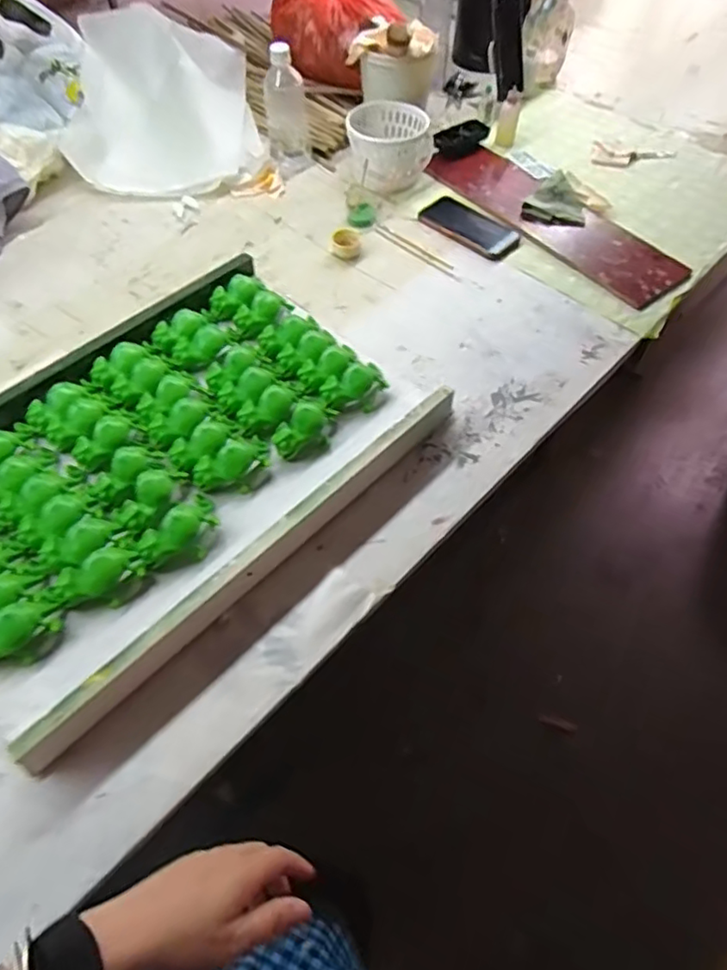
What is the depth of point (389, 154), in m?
1.00
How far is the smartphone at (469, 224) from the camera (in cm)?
100.4
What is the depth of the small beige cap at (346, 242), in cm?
96.6
